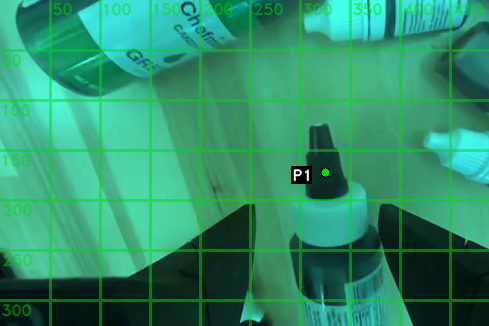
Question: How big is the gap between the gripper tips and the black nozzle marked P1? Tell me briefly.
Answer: 1.9 centimeters.

